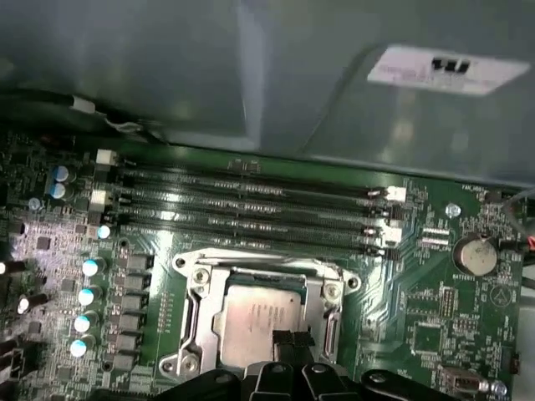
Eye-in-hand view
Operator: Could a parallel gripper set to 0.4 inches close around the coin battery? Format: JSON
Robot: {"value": false}
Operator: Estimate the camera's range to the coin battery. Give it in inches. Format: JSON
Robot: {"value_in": 7.0}
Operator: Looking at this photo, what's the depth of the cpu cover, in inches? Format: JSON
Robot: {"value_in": 6.8}
